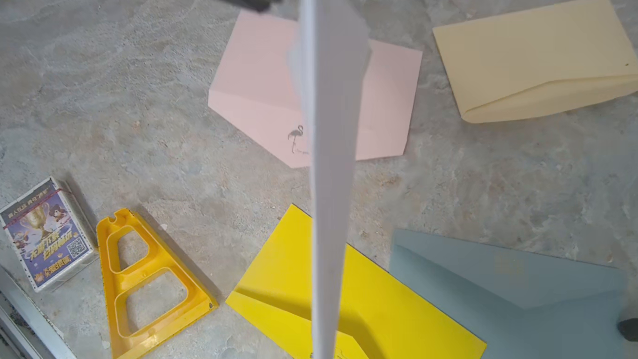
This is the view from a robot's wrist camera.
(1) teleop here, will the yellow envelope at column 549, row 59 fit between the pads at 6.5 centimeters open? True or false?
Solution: False
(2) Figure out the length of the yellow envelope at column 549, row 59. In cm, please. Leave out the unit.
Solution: 23
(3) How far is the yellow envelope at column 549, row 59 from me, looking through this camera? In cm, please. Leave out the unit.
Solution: 37
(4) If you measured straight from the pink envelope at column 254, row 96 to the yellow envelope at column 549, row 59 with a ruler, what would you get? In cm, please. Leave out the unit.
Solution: 35
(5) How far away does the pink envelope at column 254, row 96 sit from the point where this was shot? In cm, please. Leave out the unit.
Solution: 35
